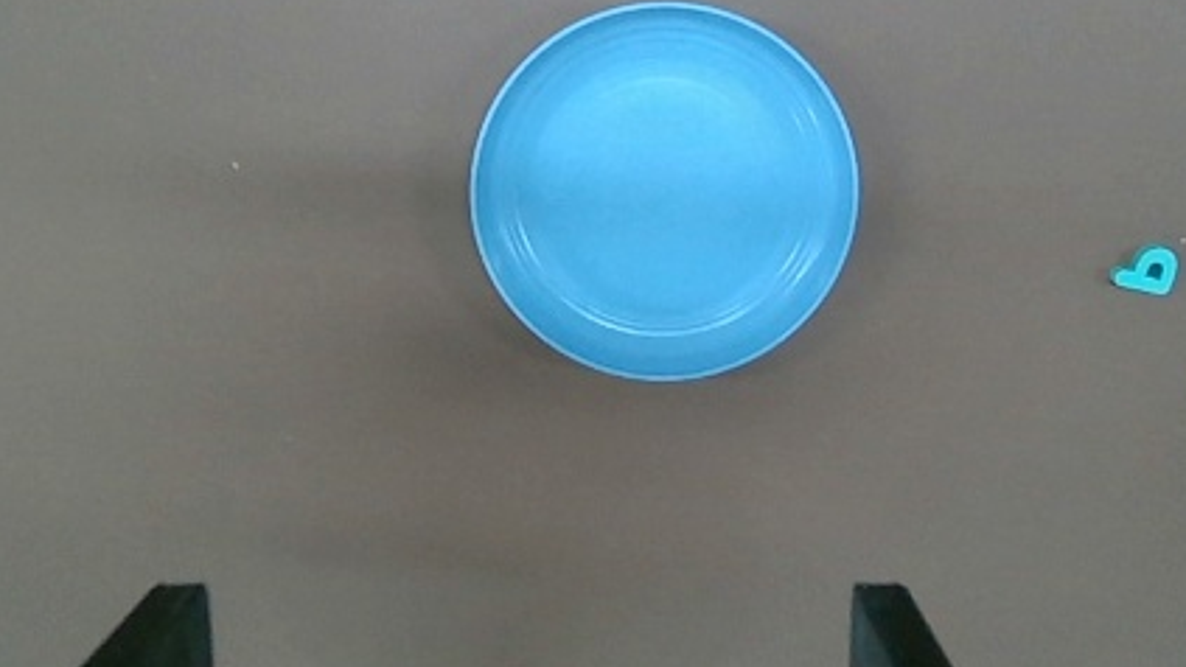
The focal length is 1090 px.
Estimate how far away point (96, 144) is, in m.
0.568
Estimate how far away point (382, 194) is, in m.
0.574
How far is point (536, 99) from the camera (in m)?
0.552
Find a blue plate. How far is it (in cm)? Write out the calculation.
Position in the image: (665, 155)
Opposite edges: (472, 191), (856, 191)
Span in the image = 856 - 472 = 384 px
True span ~ 19.5 cm
Distance from the camera = focal length * true span / span in the image = 1090 * 19.5 / 384 = 55.4 cm
